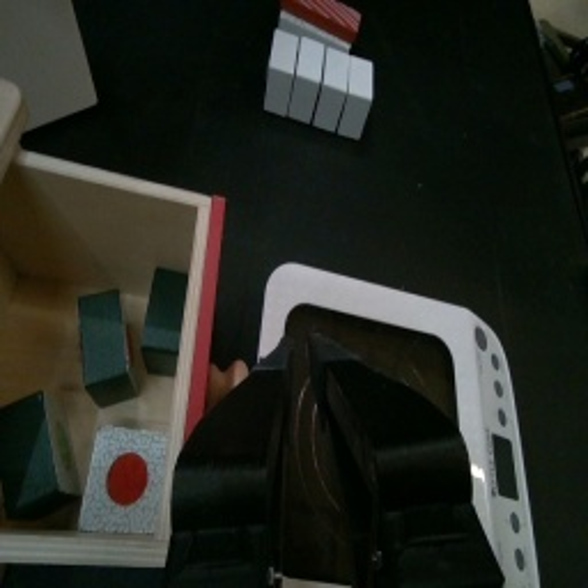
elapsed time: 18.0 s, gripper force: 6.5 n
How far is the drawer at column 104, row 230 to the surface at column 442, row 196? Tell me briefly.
About 0.284 m.
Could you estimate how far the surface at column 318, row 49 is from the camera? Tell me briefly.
Roughly 0.313 m.
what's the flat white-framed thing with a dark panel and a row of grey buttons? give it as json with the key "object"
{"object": "portable cooktop"}
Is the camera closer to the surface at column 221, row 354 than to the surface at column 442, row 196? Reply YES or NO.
YES
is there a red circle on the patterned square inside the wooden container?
yes, the patterned square has a red circle on it.
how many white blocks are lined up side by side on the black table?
there are four white blocks in the row.
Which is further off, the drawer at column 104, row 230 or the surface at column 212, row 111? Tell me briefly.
The surface at column 212, row 111 is the more distant one.
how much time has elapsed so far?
18.0 s
